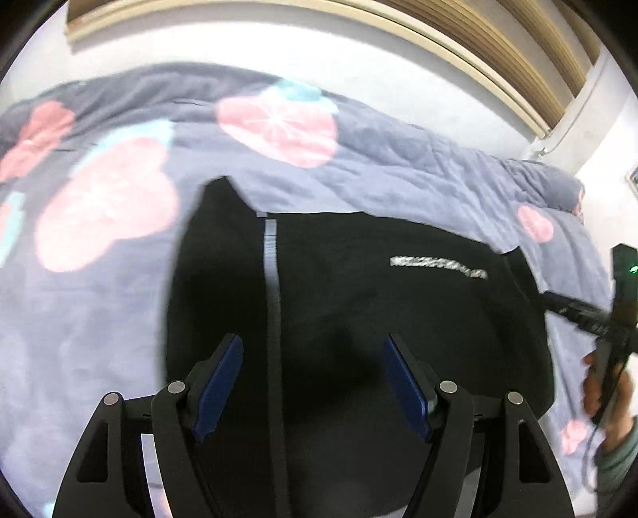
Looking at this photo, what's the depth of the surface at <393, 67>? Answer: 15.9 inches
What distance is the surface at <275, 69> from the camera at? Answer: 16.0 inches
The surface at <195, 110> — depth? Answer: 13.8 inches
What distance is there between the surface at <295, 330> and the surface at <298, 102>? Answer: 17.5 inches
